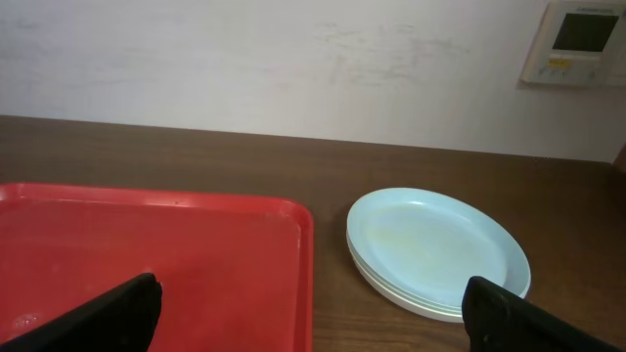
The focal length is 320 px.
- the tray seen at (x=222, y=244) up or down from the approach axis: down
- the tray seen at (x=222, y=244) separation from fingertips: 11 inches
